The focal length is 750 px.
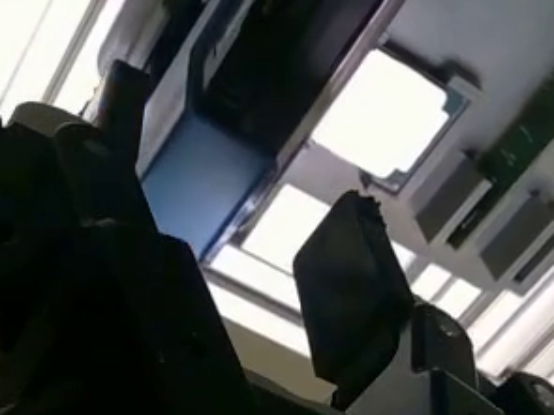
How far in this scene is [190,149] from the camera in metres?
0.139

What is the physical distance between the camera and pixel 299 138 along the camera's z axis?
0.144 metres

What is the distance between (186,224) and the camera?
147mm

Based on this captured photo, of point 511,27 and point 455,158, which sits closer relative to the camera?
point 511,27

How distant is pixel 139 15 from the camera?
27.5 centimetres

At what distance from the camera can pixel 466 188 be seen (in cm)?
29.6

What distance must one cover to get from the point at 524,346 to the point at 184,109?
28.3cm

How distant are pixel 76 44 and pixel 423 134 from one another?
5.48 inches

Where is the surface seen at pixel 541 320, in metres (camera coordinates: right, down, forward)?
(0.123, 0.053, 0.363)

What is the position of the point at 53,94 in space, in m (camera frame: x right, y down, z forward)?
(-0.091, -0.046, 0.295)

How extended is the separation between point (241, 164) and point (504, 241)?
0.206m

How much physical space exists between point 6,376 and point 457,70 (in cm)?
23.3

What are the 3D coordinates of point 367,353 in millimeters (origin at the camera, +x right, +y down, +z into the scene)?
(15, 25, 131)

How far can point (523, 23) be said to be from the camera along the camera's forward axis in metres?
0.284

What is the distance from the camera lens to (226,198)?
0.144 metres

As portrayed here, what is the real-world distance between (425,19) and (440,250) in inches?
4.02

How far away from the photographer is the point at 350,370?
13.3 cm

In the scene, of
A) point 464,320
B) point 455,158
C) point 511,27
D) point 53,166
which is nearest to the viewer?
point 53,166

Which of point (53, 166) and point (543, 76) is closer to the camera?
point (53, 166)

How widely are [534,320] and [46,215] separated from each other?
306 mm

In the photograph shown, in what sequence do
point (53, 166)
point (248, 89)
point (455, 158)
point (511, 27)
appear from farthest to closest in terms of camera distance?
point (455, 158) → point (511, 27) → point (248, 89) → point (53, 166)

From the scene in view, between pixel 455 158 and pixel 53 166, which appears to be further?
pixel 455 158

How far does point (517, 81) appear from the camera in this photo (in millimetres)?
295
